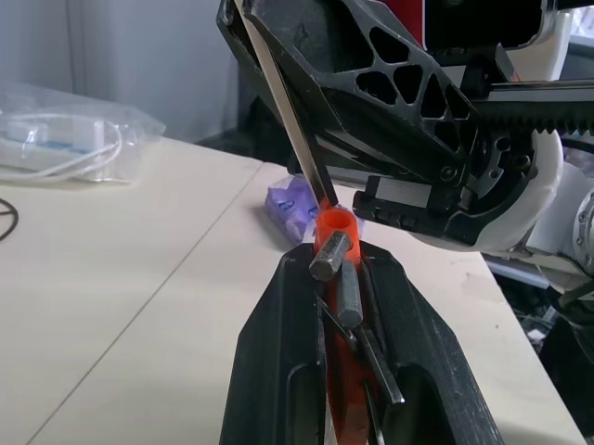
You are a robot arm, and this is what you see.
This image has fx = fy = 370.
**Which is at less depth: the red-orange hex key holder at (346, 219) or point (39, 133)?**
the red-orange hex key holder at (346, 219)

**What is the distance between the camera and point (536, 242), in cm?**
Close to 17.8 centimeters.

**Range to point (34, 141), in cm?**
It's roughly 48.3 centimeters from the lens.

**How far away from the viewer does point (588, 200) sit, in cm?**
Approximately 18.0 centimeters.

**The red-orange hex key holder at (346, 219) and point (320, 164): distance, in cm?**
Approximately 1.6 centimeters.

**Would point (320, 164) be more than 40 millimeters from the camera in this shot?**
yes

